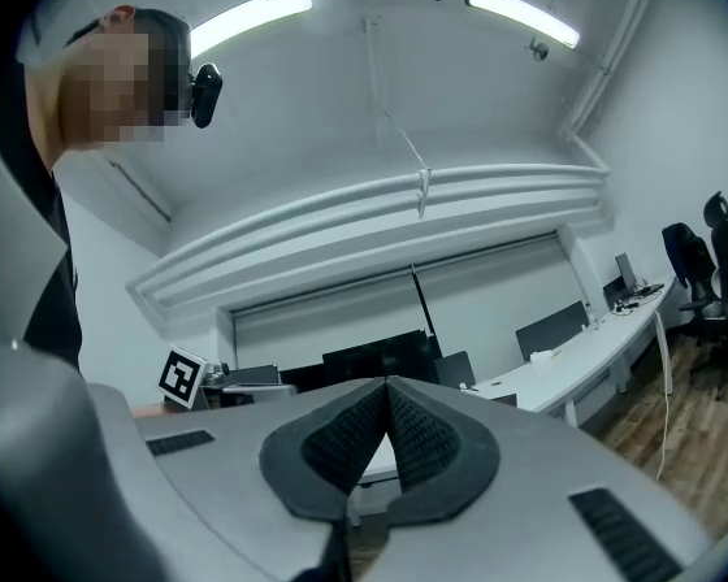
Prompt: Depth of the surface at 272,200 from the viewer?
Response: 209.2 centimeters

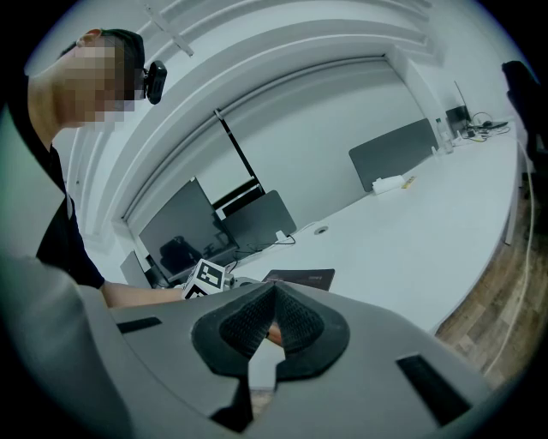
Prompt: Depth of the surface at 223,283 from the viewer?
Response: 23.7 centimeters

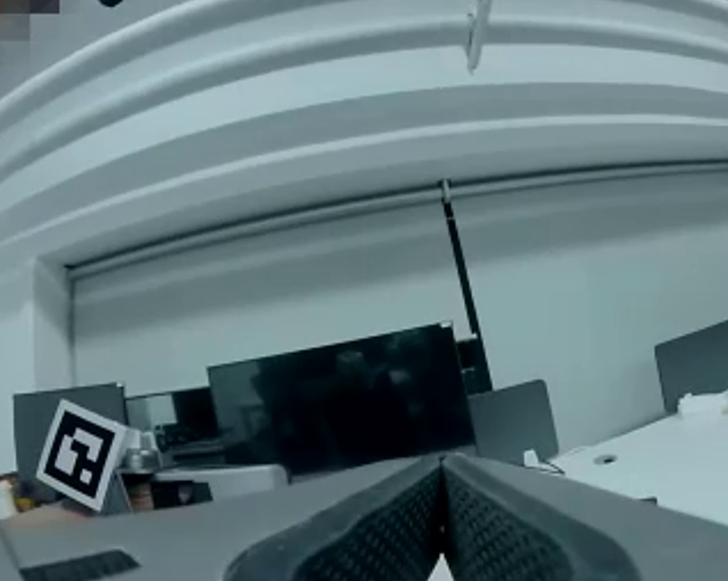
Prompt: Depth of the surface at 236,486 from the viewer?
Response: 24.6 centimeters

